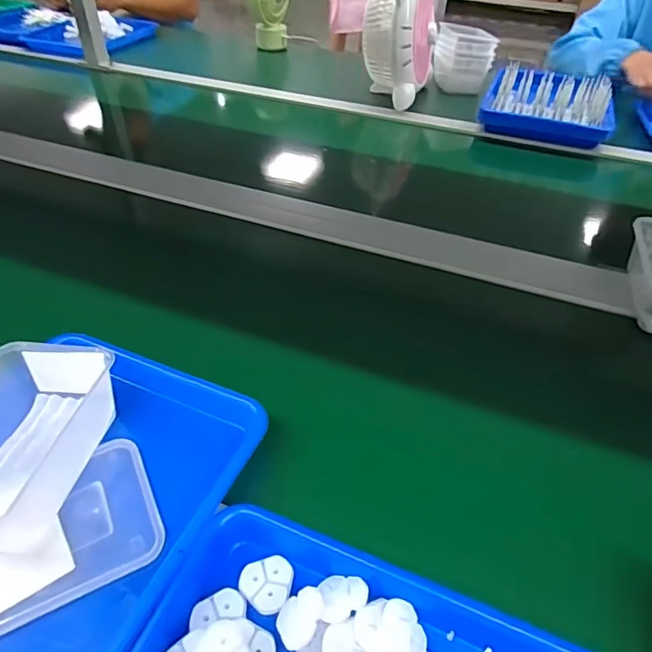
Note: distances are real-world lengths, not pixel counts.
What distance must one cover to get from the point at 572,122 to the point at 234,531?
97.0 centimetres

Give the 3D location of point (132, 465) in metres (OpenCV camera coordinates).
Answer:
(-0.164, 0.118, 0.415)

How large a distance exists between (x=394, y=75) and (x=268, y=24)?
1.807 ft

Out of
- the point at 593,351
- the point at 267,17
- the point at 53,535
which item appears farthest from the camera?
the point at 267,17

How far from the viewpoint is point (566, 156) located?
992 mm

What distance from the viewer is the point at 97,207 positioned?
1475 mm

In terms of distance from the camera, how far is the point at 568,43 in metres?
1.249

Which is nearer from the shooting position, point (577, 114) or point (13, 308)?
point (577, 114)

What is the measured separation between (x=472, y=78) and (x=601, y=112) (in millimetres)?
325

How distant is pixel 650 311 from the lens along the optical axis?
1.821ft

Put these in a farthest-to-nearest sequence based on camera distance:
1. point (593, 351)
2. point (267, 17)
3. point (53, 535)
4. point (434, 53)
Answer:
point (267, 17) → point (434, 53) → point (593, 351) → point (53, 535)

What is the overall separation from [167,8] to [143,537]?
1919mm

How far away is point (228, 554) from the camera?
0.360 metres

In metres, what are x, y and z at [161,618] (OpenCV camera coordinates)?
(-0.106, 0.189, 0.316)

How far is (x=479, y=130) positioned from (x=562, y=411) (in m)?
0.613

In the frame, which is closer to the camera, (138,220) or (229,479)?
(229,479)

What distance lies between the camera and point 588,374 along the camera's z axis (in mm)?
678

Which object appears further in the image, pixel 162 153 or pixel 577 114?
pixel 162 153

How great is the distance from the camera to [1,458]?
0.412 m

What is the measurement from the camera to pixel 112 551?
36.3 cm

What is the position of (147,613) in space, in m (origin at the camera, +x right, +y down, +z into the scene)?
(-0.115, 0.185, 0.315)

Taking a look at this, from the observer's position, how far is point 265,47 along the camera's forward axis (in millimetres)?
1375

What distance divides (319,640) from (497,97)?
40.56 inches
